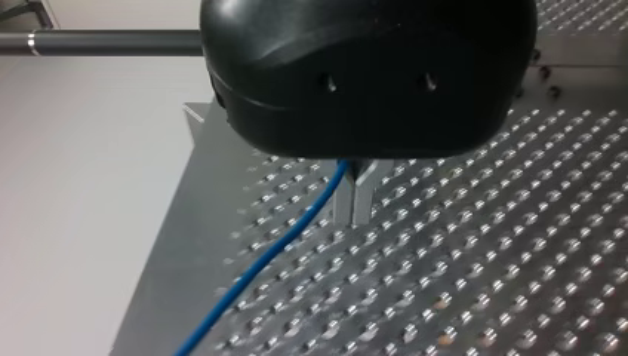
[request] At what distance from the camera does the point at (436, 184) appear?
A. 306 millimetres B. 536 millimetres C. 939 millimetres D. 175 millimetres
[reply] A.
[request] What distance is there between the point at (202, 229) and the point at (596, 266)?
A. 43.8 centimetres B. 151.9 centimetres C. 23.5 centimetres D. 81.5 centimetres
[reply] C.
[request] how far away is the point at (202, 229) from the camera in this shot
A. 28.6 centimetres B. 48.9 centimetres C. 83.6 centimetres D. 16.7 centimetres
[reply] A.
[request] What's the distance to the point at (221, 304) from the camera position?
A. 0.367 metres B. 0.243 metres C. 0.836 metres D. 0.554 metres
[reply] B.
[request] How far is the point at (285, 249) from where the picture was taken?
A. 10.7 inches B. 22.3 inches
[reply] A.
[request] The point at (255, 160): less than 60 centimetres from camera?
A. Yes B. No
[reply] A.
